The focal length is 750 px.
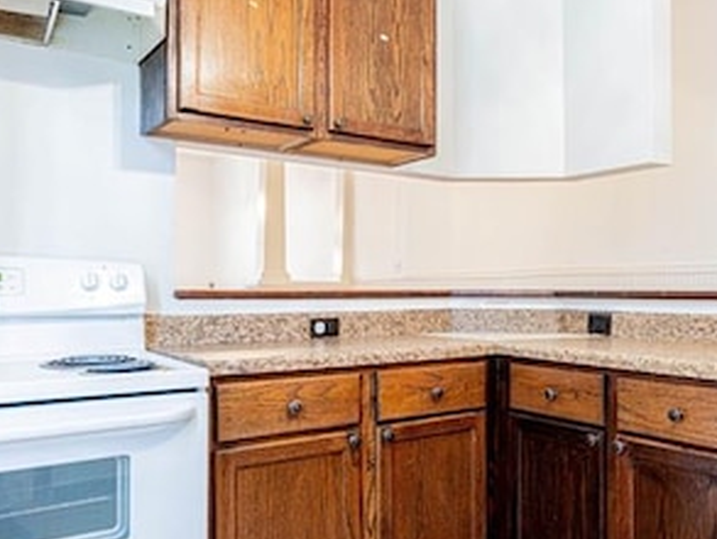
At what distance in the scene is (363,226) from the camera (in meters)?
3.20

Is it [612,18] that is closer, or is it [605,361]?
[605,361]

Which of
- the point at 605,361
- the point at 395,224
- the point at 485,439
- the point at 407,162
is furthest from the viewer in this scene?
the point at 395,224

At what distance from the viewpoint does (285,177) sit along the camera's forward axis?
2.80 metres

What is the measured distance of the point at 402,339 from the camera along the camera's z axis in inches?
105

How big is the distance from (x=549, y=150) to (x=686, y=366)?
1.34 metres

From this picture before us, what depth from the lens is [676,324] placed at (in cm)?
236

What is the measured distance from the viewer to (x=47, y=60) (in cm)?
231

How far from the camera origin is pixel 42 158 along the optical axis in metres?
2.30

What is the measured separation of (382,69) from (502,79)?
631 mm

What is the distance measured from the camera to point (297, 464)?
2.08 m

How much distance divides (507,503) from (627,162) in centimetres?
124

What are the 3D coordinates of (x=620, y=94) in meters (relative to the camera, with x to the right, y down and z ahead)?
(0.94, -0.63, 2.57)

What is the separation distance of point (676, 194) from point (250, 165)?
93.8 inches

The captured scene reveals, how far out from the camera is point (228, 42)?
2266 mm

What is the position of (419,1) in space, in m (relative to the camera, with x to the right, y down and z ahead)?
(0.22, -0.94, 2.63)

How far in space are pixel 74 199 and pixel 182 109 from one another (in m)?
0.42

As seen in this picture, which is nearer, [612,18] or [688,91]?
[612,18]

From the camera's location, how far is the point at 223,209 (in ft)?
8.68

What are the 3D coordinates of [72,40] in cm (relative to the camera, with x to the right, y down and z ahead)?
(-76, -63, 225)

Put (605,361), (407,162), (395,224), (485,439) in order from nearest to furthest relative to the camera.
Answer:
1. (605,361)
2. (485,439)
3. (407,162)
4. (395,224)

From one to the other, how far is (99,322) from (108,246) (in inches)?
9.1
